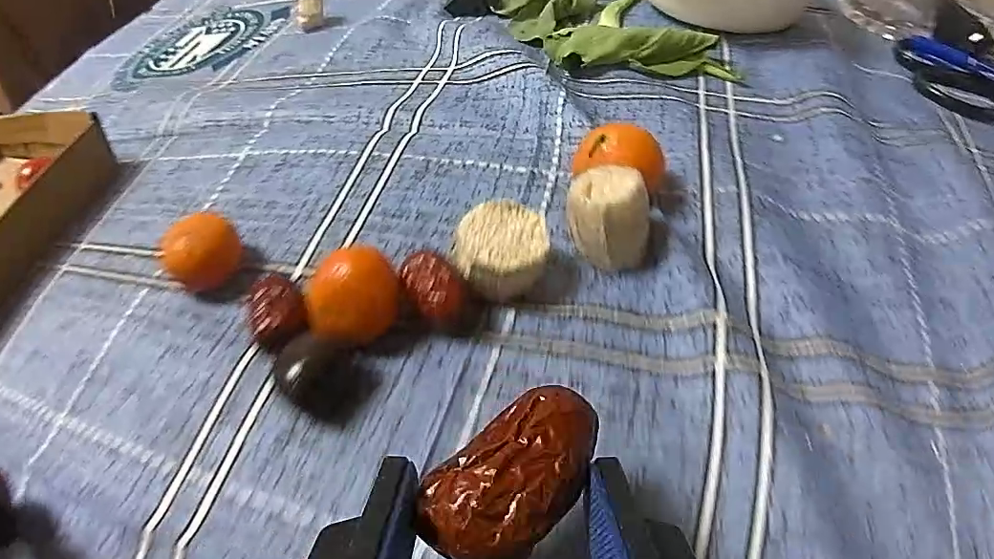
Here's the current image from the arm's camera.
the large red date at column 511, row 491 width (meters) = 0.023
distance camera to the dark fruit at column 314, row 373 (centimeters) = 16.3
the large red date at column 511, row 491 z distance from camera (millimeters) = 104
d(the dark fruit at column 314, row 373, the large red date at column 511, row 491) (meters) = 0.082
